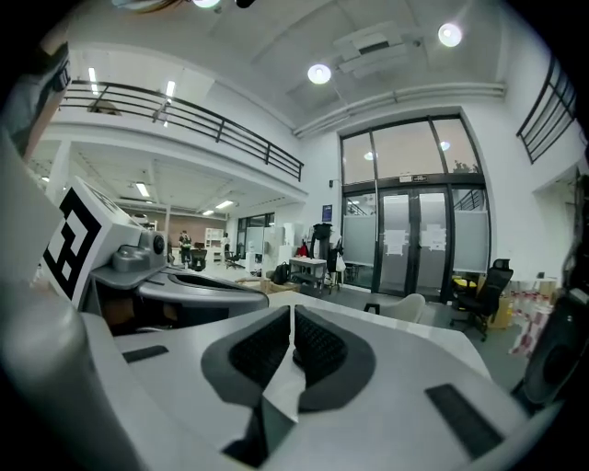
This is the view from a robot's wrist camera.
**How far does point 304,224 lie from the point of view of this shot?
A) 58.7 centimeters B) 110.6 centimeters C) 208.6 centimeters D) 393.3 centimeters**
D

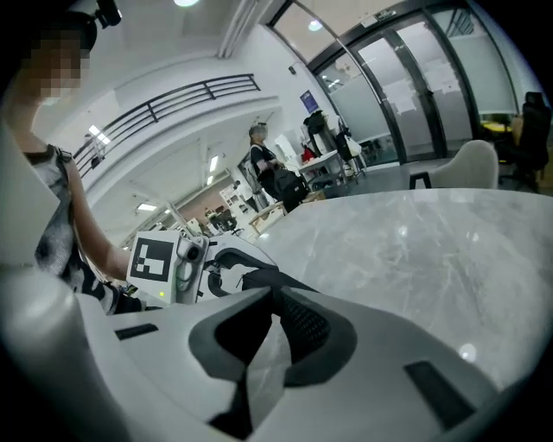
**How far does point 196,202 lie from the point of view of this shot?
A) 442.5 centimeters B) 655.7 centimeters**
A

